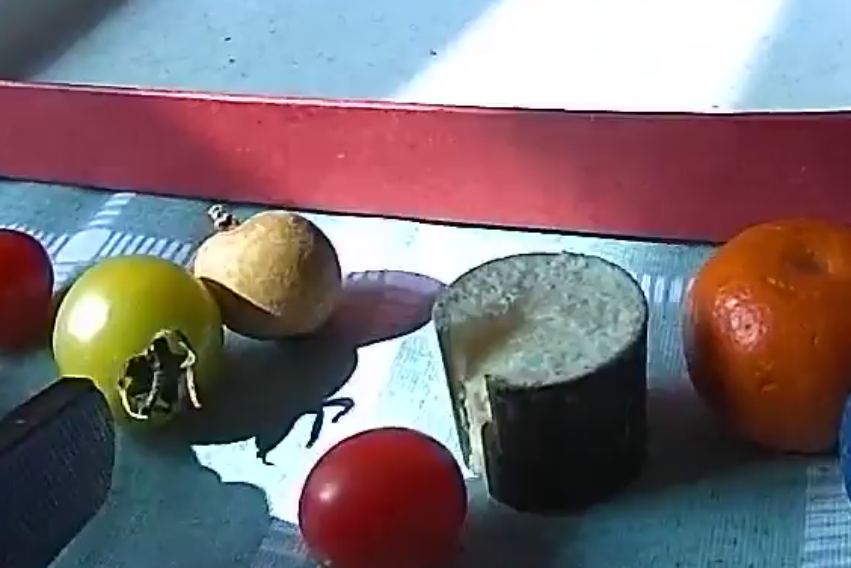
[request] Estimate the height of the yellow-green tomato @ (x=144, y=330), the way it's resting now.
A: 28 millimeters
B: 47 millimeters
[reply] A
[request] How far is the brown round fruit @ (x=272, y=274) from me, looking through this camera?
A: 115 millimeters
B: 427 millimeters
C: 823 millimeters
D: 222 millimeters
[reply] D
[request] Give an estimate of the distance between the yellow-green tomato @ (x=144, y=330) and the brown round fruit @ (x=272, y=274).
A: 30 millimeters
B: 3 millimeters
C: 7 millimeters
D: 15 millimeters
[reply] A
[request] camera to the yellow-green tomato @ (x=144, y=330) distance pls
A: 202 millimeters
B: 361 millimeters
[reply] A
